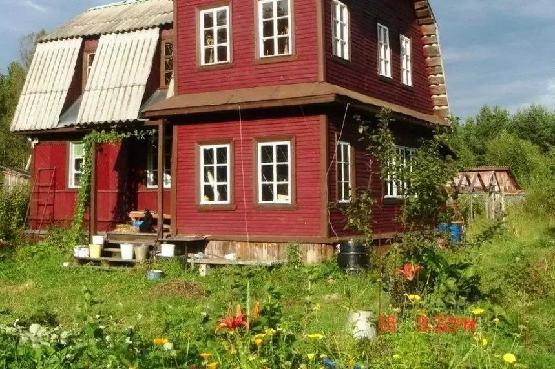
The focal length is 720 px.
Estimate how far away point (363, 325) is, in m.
6.426
